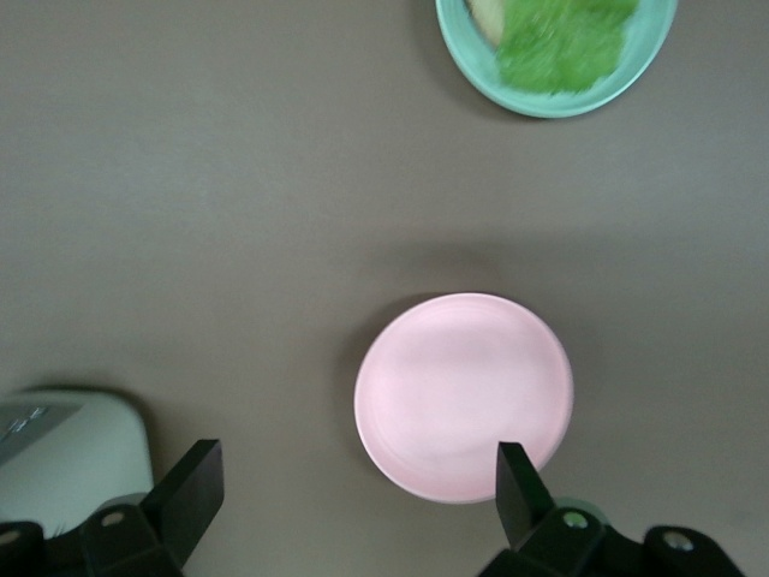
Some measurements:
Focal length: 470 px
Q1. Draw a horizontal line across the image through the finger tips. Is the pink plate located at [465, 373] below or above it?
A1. The pink plate located at [465, 373] appears above the finger tips in the image.

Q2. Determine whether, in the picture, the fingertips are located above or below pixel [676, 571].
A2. The fingertips appear above pixel [676, 571] in the picture.

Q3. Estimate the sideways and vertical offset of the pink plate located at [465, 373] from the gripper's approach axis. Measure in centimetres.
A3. Move the gripper 8.3 cm right and 3.7 cm down.

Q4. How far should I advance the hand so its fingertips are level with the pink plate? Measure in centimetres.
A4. 27.3 cm in the pointing direction.

